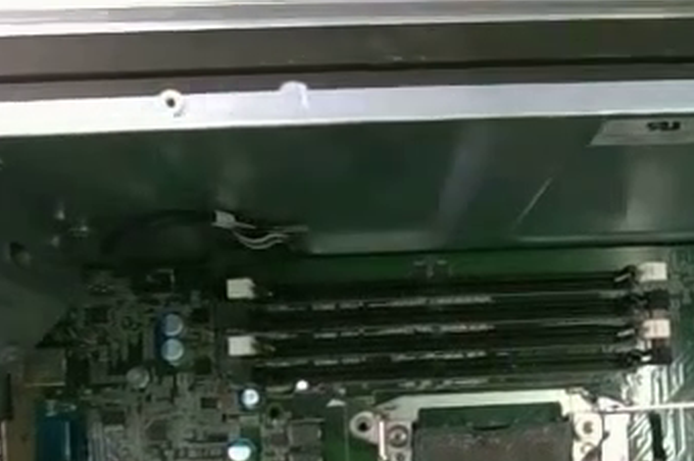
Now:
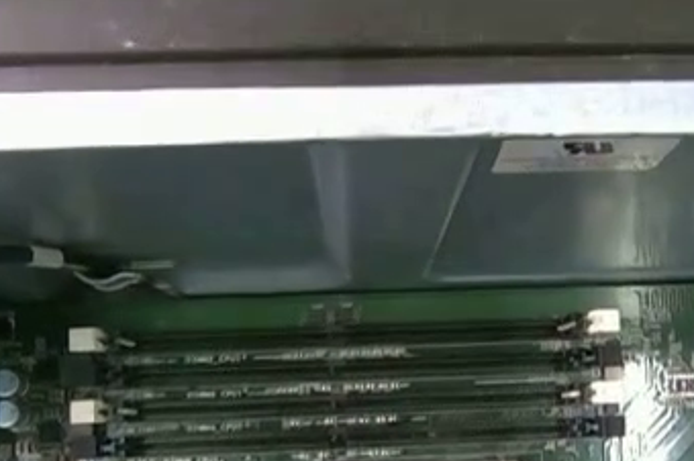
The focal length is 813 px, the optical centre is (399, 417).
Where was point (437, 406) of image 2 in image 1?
[517, 344]
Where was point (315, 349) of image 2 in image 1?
[417, 298]
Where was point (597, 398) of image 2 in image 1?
[648, 334]
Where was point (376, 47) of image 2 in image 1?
[545, 59]
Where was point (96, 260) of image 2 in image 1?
[257, 222]
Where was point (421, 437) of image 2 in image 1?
[504, 368]
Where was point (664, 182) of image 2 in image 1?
out of view
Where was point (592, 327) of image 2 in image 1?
[644, 277]
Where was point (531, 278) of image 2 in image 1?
[593, 239]
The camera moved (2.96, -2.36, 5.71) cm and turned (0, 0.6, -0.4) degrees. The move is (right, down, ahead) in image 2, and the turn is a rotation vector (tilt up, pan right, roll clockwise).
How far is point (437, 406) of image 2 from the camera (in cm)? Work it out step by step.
Same point in image 1: (517, 344)
Lens distortion: small
Without the rotation = (517, 344) rotated by (0, -0.6, 0.4) degrees = (509, 345)
Parallax in x = 509 - 437 = 72 px
Pixels from centre = 509 - 399 = 110 px
Depth = (focal length * move right - pixels from centre * move ahead) / parallax = (813 * 2.96 - 110 * 5.71) / 72 = (2406.48 - 628.1) / 72 = 1778.38 / 72 = 24.7 cm
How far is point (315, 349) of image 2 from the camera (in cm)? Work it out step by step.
Same point in image 1: (417, 298)
Lens distortion: small
Without the rotation = (417, 298) rotated by (0, -0.6, 0.4) degrees = (409, 298)
Parallax in x = 409 - 315 = 94 px
Pixels from centre = 409 - 399 = 10 px
Depth = (focal length * move right - pixels from centre * move ahead) / parallax = (813 * 2.96 - 10 * 5.71) / 94 = (2406.48 - 57.1) / 94 = 2349.38 / 94 = 25.0 cm
